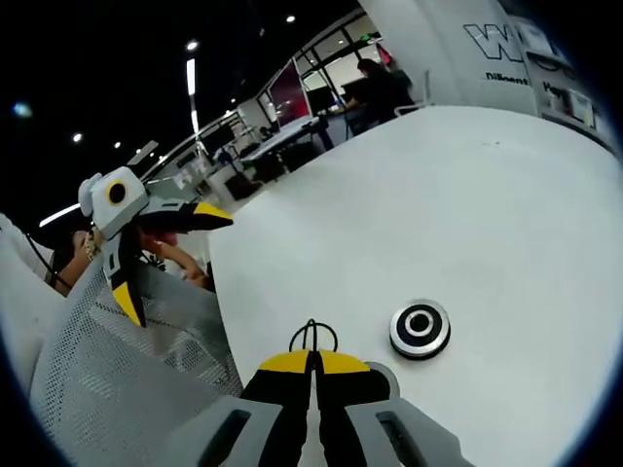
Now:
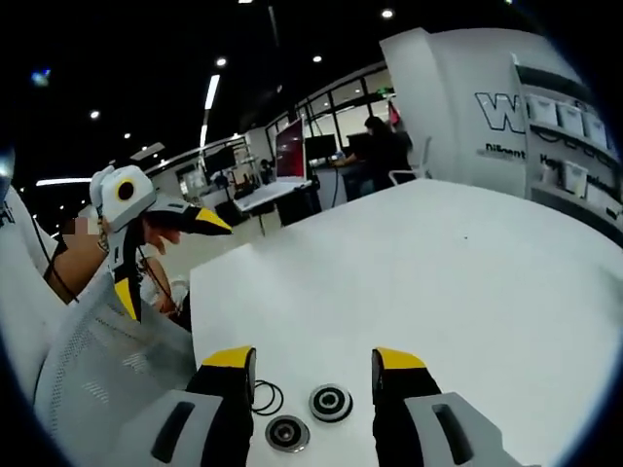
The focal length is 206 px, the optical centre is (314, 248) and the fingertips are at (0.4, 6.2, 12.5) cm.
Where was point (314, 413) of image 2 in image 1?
[400, 349]
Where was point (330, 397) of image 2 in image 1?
[421, 318]
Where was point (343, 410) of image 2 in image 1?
[440, 338]
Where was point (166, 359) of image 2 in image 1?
[188, 328]
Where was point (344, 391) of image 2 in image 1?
[438, 308]
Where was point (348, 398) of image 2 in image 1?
[446, 316]
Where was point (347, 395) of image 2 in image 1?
[443, 314]
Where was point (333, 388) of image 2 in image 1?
[423, 305]
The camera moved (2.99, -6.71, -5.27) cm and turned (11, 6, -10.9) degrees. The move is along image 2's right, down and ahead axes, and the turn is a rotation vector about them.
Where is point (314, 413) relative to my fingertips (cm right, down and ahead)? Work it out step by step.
Same point in image 1: (400, 349)
Lens distortion: too large to triangulate
Depth ≈ 15.8 cm
Right of the camera ≈ 0.1 cm
Down from the camera ≈ 16.6 cm
From the fingertips = (right, down, depth) - fingertips = (0.1, 16.6, 15.8) - (0.4, 6.2, 12.5) = (-0.3, 10.4, 3.3) cm
Would the fingertips close on that exact spot? no
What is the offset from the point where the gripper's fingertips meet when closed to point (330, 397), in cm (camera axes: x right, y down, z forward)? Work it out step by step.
Same point in image 1: (421, 318)
Lens distortion: too large to triangulate
Depth ≈ 16.9 cm
Right of the camera ≈ 1.6 cm
Down from the camera ≈ 15.1 cm
From the fingertips = (right, down, depth) - fingertips = (1.6, 15.1, 16.9) - (0.4, 6.2, 12.5) = (1.2, 8.9, 4.4) cm
Would the fingertips close on that exact spot? no
